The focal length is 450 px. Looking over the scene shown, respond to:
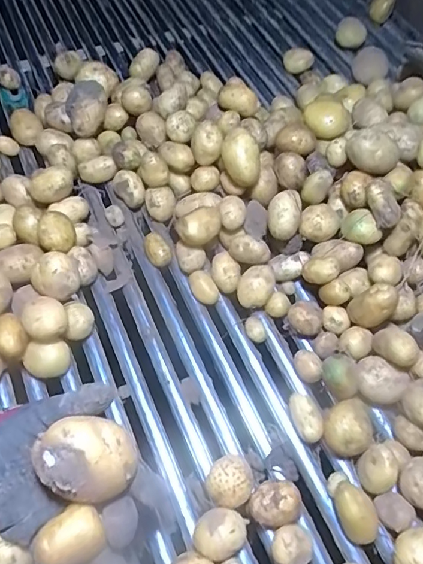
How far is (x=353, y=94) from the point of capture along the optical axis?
0.594 m

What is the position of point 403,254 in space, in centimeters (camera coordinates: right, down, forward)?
(20.4, -3.0, 47.4)

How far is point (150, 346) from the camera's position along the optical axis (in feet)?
1.583

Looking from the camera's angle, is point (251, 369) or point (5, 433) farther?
point (251, 369)

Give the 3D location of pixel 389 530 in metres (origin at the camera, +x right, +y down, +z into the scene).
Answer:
(0.159, 0.222, 0.397)

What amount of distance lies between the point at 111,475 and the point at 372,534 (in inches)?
9.32

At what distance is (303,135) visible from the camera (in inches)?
19.85

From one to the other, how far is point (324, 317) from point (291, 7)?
0.630 meters

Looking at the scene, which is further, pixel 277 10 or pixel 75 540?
pixel 277 10

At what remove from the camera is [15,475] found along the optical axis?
1.100 ft

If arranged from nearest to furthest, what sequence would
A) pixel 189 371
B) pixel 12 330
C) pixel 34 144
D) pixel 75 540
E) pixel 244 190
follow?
pixel 75 540
pixel 12 330
pixel 189 371
pixel 244 190
pixel 34 144

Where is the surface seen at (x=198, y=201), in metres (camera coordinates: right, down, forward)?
(-0.015, -0.096, 0.529)

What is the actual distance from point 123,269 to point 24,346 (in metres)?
0.141

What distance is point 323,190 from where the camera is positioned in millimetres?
496

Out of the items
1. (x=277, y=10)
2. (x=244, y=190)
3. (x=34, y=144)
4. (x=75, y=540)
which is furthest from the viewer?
(x=277, y=10)

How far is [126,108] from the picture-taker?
0.574m

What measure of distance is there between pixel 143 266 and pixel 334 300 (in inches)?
8.75

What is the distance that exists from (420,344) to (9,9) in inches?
37.69

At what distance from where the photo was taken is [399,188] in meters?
0.478

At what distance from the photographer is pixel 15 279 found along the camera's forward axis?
0.480 m

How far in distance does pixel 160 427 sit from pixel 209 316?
0.134m

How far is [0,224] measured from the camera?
1.611 ft

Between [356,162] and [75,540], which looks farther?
[356,162]
